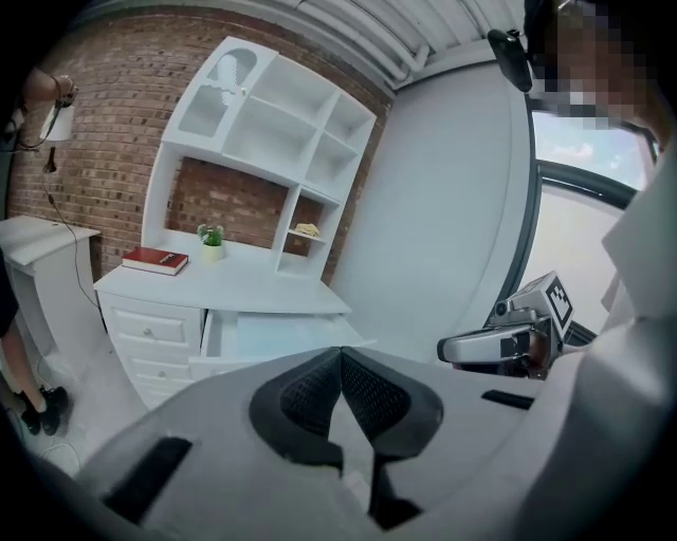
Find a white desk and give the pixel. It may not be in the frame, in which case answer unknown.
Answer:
x=264, y=287
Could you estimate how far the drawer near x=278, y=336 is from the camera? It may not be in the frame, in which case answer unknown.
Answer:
57.5 centimeters
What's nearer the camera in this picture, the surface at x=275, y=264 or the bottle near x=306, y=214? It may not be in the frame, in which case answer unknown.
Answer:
unknown
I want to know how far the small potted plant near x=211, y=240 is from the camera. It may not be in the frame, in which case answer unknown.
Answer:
65.6 centimeters
